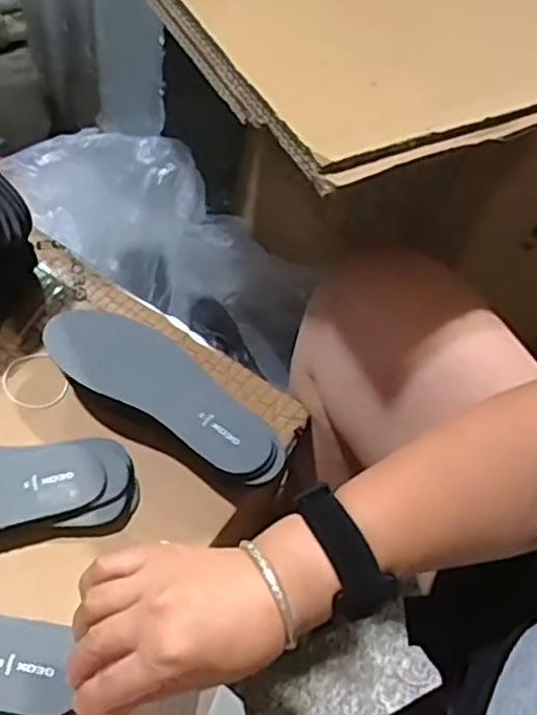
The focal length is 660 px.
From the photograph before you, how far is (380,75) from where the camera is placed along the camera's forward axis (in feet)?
2.107

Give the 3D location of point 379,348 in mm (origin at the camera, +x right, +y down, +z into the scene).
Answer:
(72, -4, 479)

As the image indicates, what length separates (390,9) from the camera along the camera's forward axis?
596 mm

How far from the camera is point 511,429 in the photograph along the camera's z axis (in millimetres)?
347

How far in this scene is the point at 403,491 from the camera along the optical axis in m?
0.345

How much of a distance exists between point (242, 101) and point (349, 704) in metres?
0.647

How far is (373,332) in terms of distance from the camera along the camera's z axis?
1.599 ft

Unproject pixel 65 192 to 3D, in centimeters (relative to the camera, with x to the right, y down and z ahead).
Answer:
(-28.2, -22.1, 87.1)

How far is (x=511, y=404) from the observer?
1.171ft

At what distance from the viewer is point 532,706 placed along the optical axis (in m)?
0.356

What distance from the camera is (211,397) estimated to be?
1.609ft

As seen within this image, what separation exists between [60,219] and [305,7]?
0.409 m

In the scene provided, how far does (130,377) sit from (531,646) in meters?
0.303

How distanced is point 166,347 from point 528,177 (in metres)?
0.395

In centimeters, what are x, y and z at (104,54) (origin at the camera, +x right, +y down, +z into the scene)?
(-25.3, -44.6, 97.7)

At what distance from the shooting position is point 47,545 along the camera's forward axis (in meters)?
0.450
